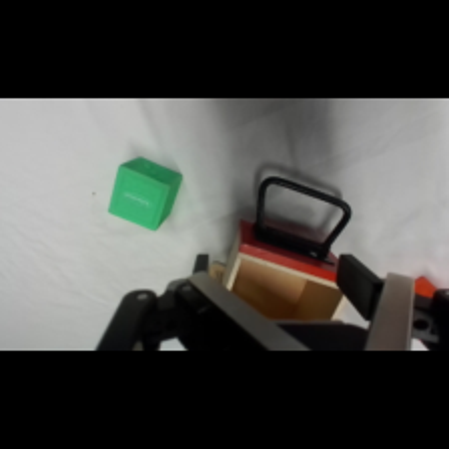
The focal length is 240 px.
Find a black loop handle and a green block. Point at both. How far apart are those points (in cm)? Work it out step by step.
Black loop handle: pixel (315, 249), depth ≈ 26.5 cm
Green block: pixel (145, 193), depth ≈ 24.9 cm
Offset across the image ≈ 19.0 cm
Depth offset = 26.5 - 24.9 = 1.6 cm
Total distance = √(offset across the image² + depth offset²) = √(19.0² + 1.6²) = 19.1 cm
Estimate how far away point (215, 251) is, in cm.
32.2
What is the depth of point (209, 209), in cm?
30.0
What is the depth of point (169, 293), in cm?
11.1
